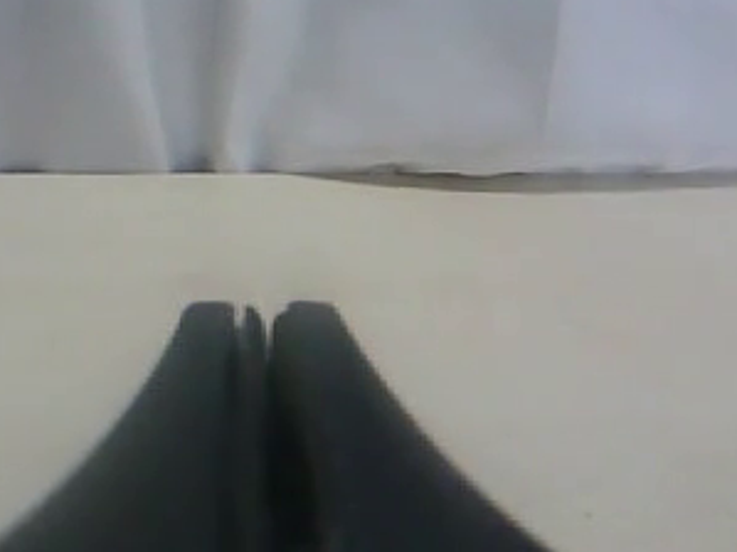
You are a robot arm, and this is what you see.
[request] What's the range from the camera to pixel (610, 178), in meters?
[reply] 0.723
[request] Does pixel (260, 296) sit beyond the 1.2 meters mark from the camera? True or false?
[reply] False
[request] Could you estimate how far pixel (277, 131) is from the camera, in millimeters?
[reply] 682
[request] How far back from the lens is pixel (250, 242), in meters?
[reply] 0.625
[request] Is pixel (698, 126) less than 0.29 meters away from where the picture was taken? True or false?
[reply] False
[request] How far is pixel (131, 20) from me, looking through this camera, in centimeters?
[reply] 63.3
